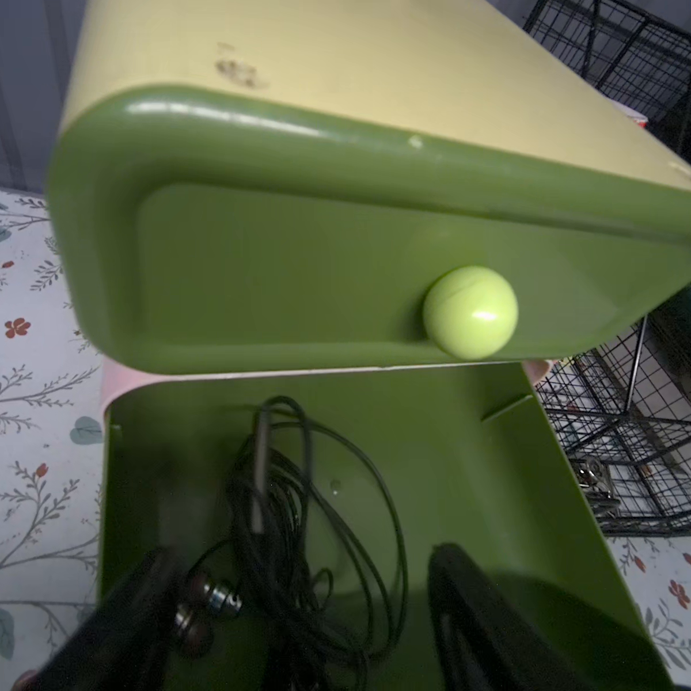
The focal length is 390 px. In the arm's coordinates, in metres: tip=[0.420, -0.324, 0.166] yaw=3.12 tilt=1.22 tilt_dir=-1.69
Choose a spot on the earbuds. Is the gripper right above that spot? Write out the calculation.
Earbuds: pixel (206, 604)
Spot straight below the gripper: (249, 616)
Error right in the image ≈ -0.017 m
Error up in the image ≈ 0.002 m
Image right, in the arm's axes = (cos(yaw), sin(yaw)) = (cos(3.12), sin(3.12)) = (-1.000, 0.022)
Image up, in the arm's axes = (-sin(yaw), cos(yaw)) = (-0.022, -1.000)
Move = error right × image right + error up × image up = -0.017 × (-1.000, 0.022) + 0.002 × (-0.022, -1.000) = (0.017, -0.002) m
Goal = tip + move = (0.420, -0.324) + (0.017, -0.002) = (0.437, -0.326) m
Distance to move = √(0.017² + (-0.002)²) = 0.017 m
Lined up (within 0.02 m)? 0.017 < 0.02, so yes
